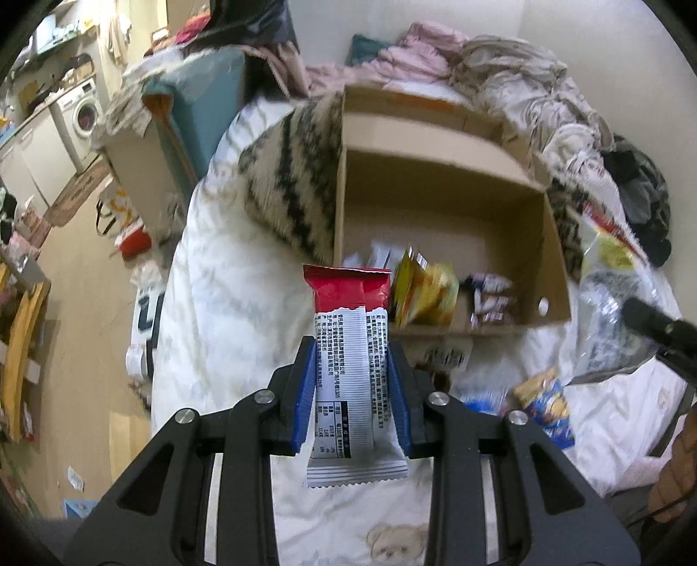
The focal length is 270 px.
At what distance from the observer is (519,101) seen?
60.2 cm

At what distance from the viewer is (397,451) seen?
0.096 m

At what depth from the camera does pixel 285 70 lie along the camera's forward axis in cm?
63.8

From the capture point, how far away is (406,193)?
0.327 m

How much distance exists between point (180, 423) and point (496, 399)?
1.043 feet

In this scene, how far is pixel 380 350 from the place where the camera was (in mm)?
116

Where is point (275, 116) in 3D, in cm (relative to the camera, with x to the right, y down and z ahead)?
(-20.3, -44.6, 61.6)

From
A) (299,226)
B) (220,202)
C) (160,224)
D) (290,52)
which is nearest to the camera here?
(299,226)

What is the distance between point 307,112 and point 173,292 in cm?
32.3

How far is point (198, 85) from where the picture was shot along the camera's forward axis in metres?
0.330

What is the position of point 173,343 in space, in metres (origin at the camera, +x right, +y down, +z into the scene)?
(-0.217, 0.079, 0.271)

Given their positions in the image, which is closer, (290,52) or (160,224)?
(290,52)

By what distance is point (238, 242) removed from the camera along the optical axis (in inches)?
13.94

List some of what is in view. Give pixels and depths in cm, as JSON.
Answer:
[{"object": "long red-and-white snack bar", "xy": [352, 370], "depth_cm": 11.2}, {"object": "blue-and-yellow packet", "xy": [546, 409], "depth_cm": 22.2}, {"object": "striped furry blanket", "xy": [292, 183], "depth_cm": 31.3}, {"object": "yellow packet", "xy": [424, 296], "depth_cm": 26.5}, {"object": "bed", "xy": [244, 304], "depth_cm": 30.1}]

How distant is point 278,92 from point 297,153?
0.655 metres

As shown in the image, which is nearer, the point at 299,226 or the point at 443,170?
the point at 443,170

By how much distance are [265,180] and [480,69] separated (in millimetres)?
1219

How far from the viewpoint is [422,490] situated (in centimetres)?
20.0
